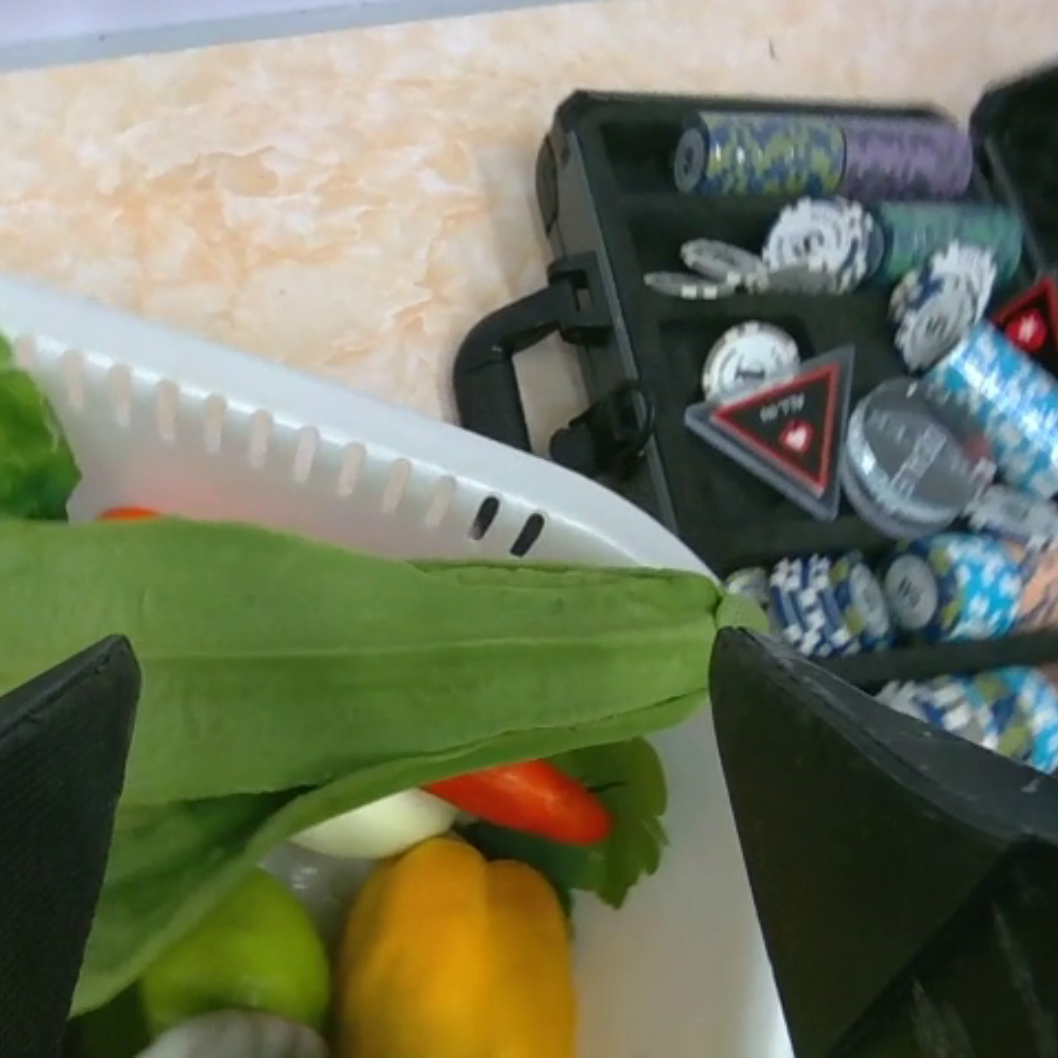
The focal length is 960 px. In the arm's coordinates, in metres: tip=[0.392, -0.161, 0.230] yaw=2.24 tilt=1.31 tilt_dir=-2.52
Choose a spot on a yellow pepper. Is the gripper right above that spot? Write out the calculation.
Yellow pepper: at (457, 979)
Where the gripper would land: (380, 736)
Gap right in the picture: about 0.033 m
Gap up in the picture: about -0.047 m
Picture right, in the arm's axes = (cos(yaw), sin(yaw)) = (cos(2.24), sin(2.24)) = (-0.620, 0.784)
Picture up, in the arm's axes = (-sin(yaw), cos(yaw)) = (-0.784, -0.620)
Move = gap right * picture right + gap up * picture up = 0.033 * (-0.620, 0.784) + (-0.047) * (-0.784, -0.620) = (0.016, 0.055) m
New position = tip + move = (0.392, -0.161) + (0.016, 0.055) = (0.408, -0.106) m
Distance to move = sqrt(0.016^2 + 0.055^2) = 0.057 m
Lined up (within 0.02 m)? 0.057 >= 0.02, so no
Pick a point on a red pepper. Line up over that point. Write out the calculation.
Red pepper: at (527, 799)
Where the gripper would land: (380, 736)
Gap right in the picture: about 0.053 m
Gap up in the picture: about 0.000 m
Picture right, in the arm's axes = (cos(yaw), sin(yaw)) = (cos(2.24), sin(2.24)) = (-0.620, 0.784)
Picture up, in the arm's axes = (-sin(yaw), cos(yaw)) = (-0.784, -0.620)
Move = gap right * picture right + gap up * picture up = 0.053 * (-0.620, 0.784) + 0.000 * (-0.784, -0.620) = (-0.033, 0.042) m
New position = tip + move = (0.392, -0.161) + (-0.033, 0.042) = (0.359, -0.119) m
Distance to move = sqrt((-0.033)^2 + 0.042^2) = 0.053 m
Already lined up (within 0.02 m)? 0.053 >= 0.02, so no
